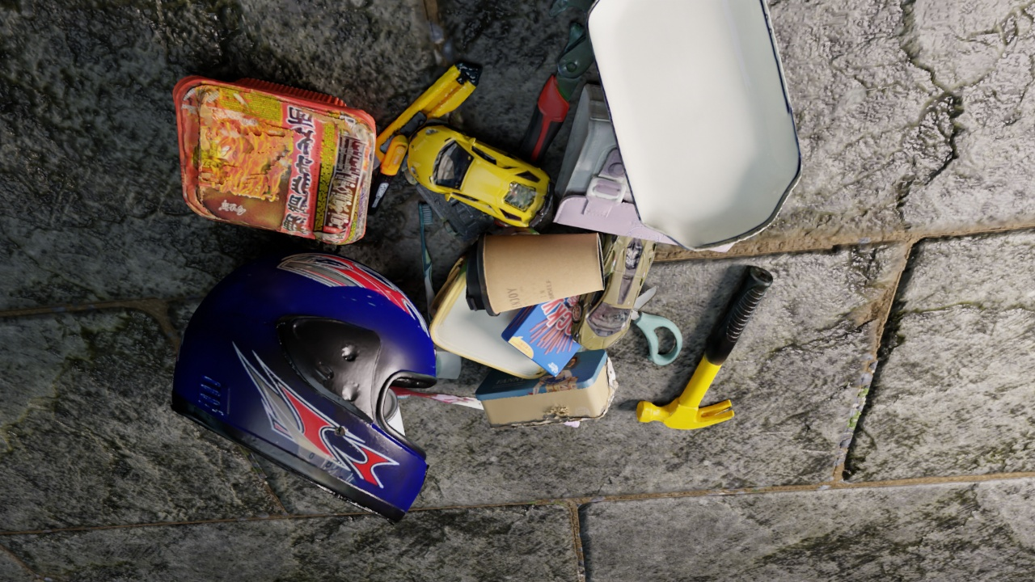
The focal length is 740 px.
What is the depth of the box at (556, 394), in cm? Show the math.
Edges: (477, 399), (614, 371)
Real span parallel to the image plane ≈ 18.2 cm
Span in pixels = √((614 - 477)² + (399 - 371)²) = 140 px
Depth = focal length · real span / span in pixels = 740 · 18.2 / 140 = 96.2 cm
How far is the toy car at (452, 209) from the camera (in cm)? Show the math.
Edges: (403, 171), (493, 225)
Real span parallel to the image plane ≈ 11.3 cm
Span in pixels = √((493 - 403)² + (225 - 171)²) = 105 px
Depth = focal length · real span / span in pixels = 740 · 11.3 / 105 = 79.6 cm
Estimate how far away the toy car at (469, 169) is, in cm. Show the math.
Edges: (408, 145), (544, 205)
Real span parallel to the image plane ≈ 15.0 cm
Span in pixels = √((544 - 408)² + (205 - 145)²) = 149 px
Depth = focal length · real span / span in pixels = 740 · 15.0 / 149 = 74.5 cm
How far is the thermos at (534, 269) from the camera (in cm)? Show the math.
Edges: (465, 276), (602, 270)
Real span parallel to the image plane ≈ 14.7 cm
Span in pixels = √((602 - 465)² + (276 - 270)²) = 137 px
Depth = focal length · real span / span in pixels = 740 · 14.7 / 137 = 79.4 cm
